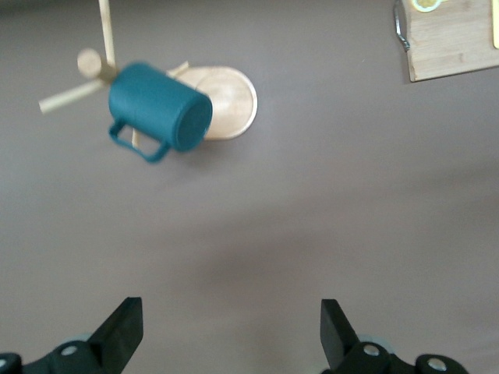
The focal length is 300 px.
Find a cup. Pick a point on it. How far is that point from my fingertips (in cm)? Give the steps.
Where the fingertips would meet: pixel (233, 304), depth ≈ 16.4 cm
Cup: pixel (151, 103), depth ≈ 32.7 cm
Ahead = object depth − fingertip depth = 32.7 − 16.4 = 16.3 cm
Right of the fingertips ≈ -9.8 cm
Down from the fingertips ≈ -15.7 cm
Distance = √(ahead² + right² + down²) = √(16.3² + (-9.8)² + (-15.7)²) = 24.7 cm
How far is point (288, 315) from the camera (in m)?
0.656
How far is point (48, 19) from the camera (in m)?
0.555
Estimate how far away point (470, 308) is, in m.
0.671
